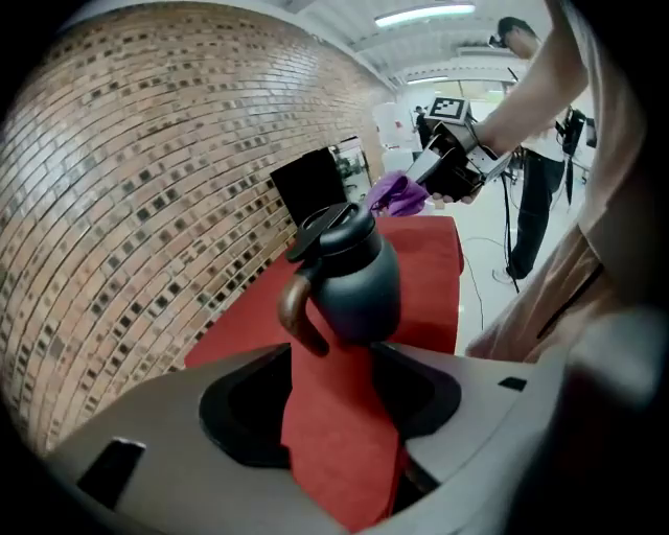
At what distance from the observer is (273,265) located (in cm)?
59.8

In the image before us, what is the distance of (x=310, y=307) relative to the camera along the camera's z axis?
0.382 meters

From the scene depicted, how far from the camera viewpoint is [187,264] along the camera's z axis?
530mm

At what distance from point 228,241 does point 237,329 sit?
0.456 metres

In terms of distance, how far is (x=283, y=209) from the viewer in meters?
0.916

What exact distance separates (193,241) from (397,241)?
0.787 m

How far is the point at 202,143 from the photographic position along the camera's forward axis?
48.1 cm

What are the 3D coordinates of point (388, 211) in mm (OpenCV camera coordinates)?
(102, -85, 254)

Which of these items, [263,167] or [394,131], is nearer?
[263,167]

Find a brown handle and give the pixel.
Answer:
(297,312)

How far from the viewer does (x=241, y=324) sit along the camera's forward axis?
0.404m

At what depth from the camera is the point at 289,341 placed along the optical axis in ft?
1.057

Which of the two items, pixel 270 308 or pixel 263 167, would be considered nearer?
pixel 270 308

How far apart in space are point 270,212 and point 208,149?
0.449m

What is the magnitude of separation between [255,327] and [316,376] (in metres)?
0.222

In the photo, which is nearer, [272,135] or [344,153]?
[344,153]

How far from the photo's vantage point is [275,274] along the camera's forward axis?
54.8 centimetres

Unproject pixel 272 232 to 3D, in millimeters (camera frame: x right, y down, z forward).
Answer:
(-326, -166, 873)
